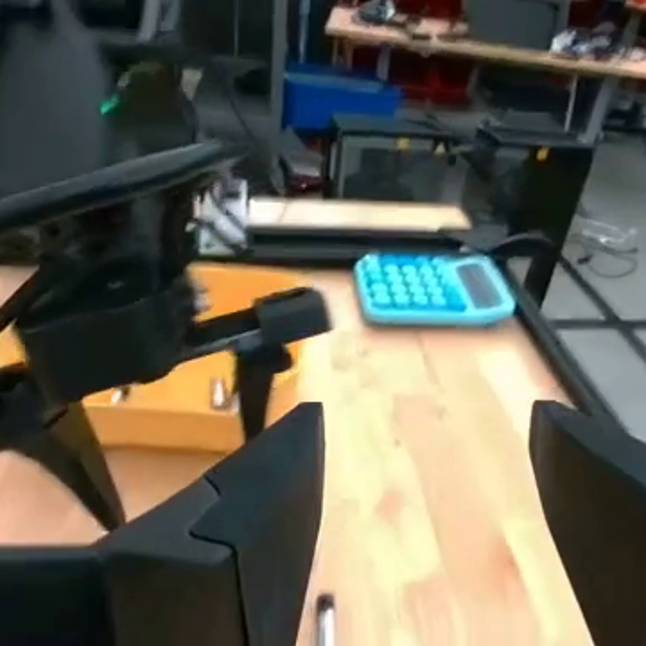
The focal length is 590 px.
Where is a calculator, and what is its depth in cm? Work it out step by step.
Pixel: (419, 289)
Opposite edges: (357, 289), (508, 291)
Size in pixels = √((508 − 357)² + (291 − 289)²) = 151 px
True size ≈ 15.9 cm
Distance = focal length × true size ÷ size in pixels = 590 × 15.9 ÷ 151 = 62.1 cm
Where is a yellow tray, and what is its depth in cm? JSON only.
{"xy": [164, 419], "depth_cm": 39.0}
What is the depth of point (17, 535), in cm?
35.0
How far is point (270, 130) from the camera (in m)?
2.659
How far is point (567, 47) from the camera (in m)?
2.819
